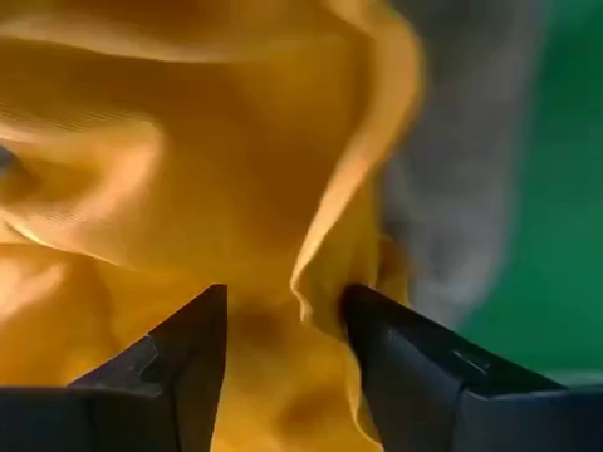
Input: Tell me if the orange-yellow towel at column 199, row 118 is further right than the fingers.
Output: no
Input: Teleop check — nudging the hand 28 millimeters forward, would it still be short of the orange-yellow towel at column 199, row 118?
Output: no
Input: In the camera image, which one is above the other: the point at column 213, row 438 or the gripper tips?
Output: the gripper tips
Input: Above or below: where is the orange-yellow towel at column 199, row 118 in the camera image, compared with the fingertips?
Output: above
